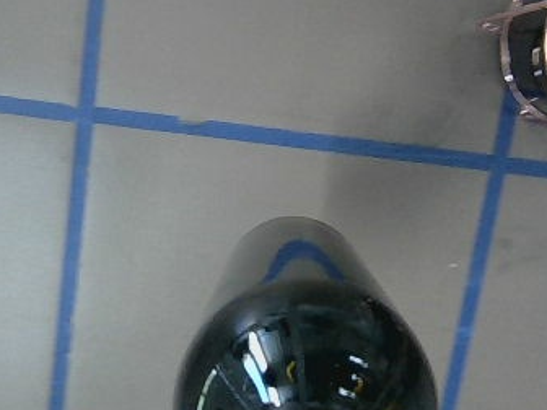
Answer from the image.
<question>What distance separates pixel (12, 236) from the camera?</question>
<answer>That's 451 mm.</answer>
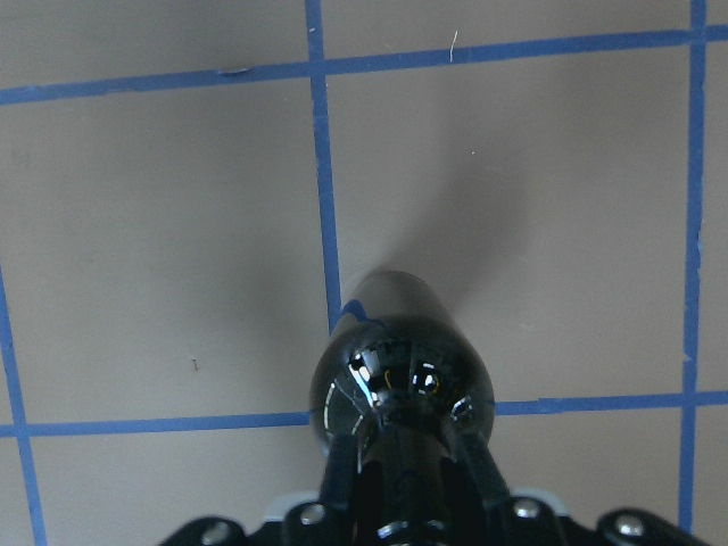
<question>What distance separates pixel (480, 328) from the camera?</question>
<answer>That's 362 mm.</answer>
